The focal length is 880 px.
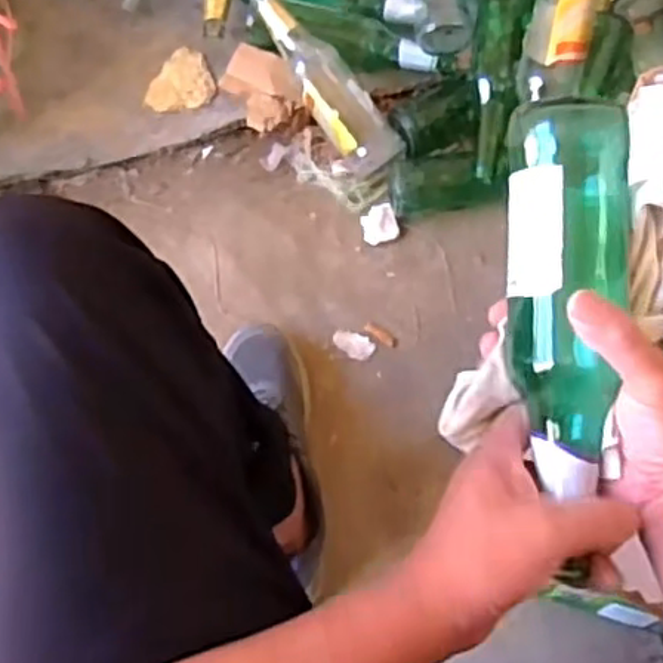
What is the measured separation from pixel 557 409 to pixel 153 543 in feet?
0.764

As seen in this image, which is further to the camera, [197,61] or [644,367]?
[197,61]

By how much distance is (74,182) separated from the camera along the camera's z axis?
1.029 metres

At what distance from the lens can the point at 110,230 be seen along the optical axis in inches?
18.51

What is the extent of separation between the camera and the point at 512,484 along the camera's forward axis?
48.0cm

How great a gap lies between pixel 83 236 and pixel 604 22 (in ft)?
2.344

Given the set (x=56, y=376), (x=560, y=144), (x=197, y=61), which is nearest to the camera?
(x=56, y=376)

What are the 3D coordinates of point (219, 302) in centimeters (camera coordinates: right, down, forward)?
(-12.1, -3.5, 96.7)

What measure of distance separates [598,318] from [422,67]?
643mm

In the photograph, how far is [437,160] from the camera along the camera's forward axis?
0.988m

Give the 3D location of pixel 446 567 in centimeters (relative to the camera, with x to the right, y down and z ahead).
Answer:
(5.8, 11.5, 46.1)

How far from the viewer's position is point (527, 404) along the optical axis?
50.7cm

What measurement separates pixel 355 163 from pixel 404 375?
25.2cm

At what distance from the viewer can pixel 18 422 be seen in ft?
1.440

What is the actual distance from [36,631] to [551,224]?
330 mm

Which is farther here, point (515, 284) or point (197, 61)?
point (197, 61)

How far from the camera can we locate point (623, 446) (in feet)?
1.605

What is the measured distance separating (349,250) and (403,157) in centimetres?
12.6

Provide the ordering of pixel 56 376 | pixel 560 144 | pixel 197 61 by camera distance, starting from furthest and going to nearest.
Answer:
pixel 197 61 → pixel 560 144 → pixel 56 376

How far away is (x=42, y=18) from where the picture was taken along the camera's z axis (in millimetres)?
1093

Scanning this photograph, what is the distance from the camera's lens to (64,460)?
442mm

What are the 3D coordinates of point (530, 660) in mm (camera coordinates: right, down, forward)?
(185, 299, 863)

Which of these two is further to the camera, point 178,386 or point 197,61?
point 197,61
